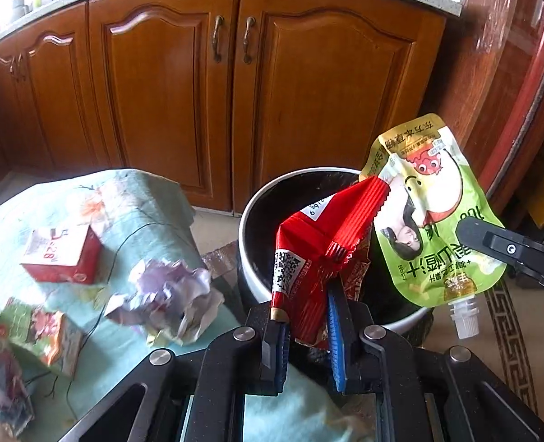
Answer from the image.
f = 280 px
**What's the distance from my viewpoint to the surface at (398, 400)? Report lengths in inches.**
Roughly 2 in.

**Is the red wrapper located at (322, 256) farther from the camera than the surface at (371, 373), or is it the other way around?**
The red wrapper located at (322, 256).

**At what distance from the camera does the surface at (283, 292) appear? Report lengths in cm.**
Roughly 10 cm.

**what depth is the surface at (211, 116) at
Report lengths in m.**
Roughly 0.66 m.

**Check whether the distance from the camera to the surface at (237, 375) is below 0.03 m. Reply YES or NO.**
NO.

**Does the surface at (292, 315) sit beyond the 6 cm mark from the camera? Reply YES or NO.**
YES.

